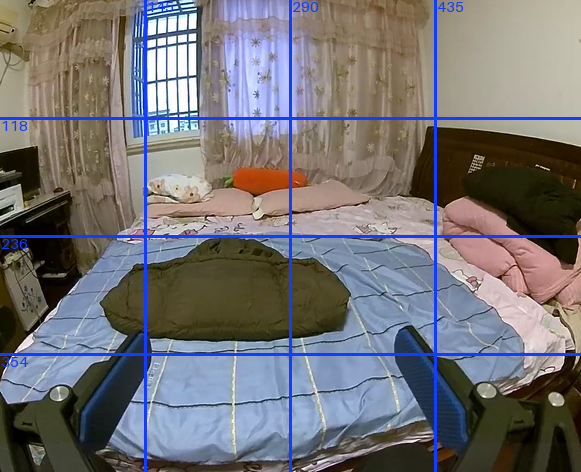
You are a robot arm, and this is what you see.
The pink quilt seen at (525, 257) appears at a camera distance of 74 centimetres.
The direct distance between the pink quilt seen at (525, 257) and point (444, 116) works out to 150 centimetres.
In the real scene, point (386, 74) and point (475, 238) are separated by 147 centimetres, point to point.
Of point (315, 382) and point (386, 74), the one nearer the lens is point (315, 382).
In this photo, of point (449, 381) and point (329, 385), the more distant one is point (329, 385).
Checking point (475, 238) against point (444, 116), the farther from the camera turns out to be point (444, 116).
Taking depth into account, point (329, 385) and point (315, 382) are 3 centimetres apart.
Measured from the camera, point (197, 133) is 189 centimetres away.
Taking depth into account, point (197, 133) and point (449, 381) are 210 centimetres apart.
